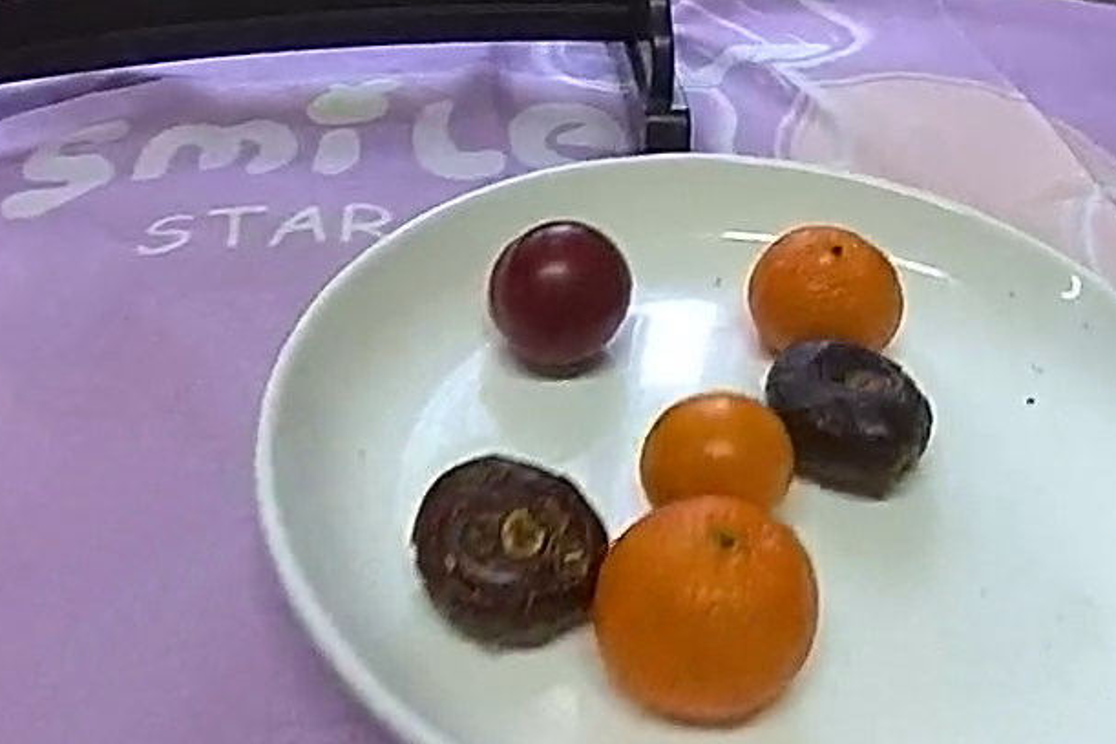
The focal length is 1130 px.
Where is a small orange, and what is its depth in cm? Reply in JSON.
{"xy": [828, 289], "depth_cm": 30.5}
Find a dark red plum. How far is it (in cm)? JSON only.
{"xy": [556, 297], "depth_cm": 29.4}
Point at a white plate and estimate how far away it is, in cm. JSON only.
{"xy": [1098, 640], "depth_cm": 26.2}
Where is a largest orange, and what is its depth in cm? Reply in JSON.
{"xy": [702, 609], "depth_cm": 21.7}
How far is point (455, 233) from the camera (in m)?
0.320
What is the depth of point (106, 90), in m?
0.419
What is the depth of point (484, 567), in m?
0.236
